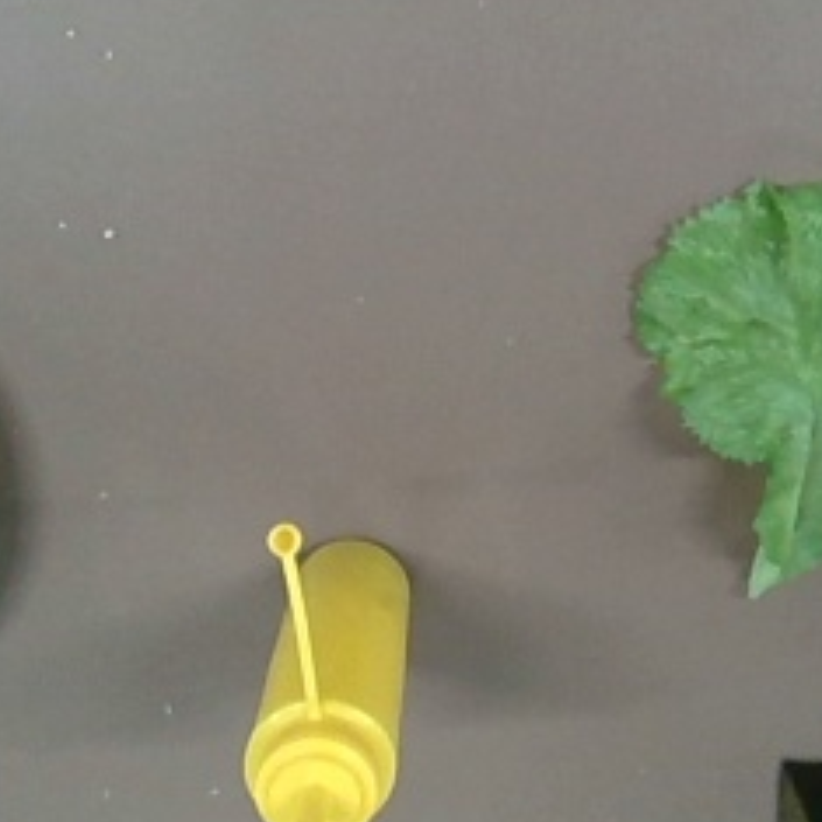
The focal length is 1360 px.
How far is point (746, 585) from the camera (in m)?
0.561
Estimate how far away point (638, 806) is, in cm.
58.1
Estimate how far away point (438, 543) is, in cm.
55.5
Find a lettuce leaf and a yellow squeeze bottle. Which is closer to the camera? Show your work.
Lettuce leaf: pixel (799, 351), depth ≈ 52.7 cm
Yellow squeeze bottle: pixel (327, 697), depth ≈ 42.2 cm
Compare the depths: 42.2 < 52.7
Answer: yellow squeeze bottle
